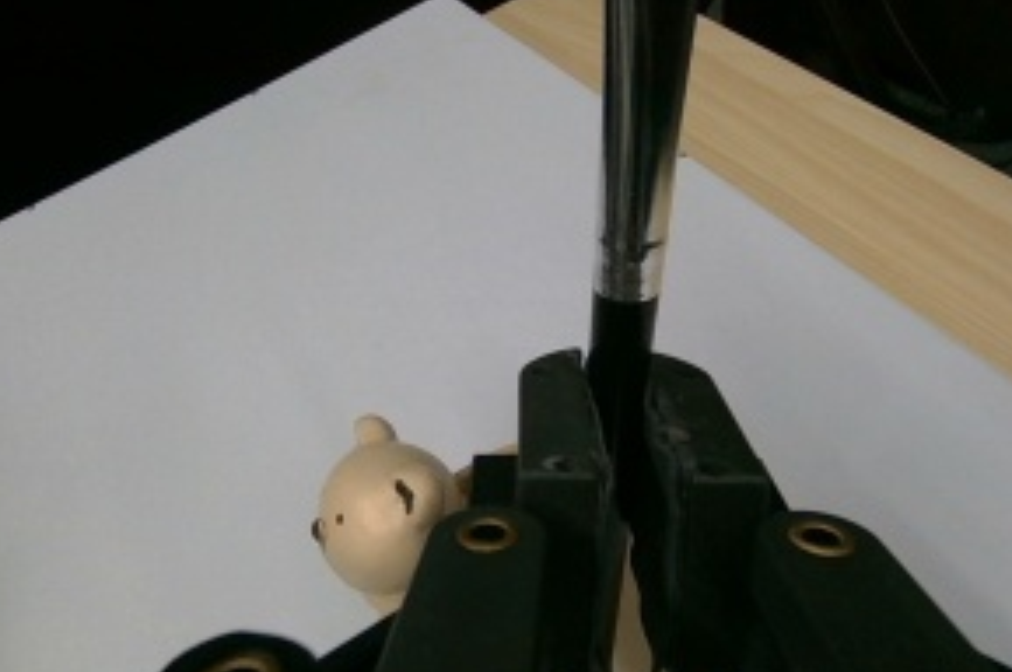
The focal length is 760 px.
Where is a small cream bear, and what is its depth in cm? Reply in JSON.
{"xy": [390, 491], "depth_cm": 12.7}
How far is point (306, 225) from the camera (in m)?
0.335
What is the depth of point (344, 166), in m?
0.354
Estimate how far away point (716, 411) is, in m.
0.088
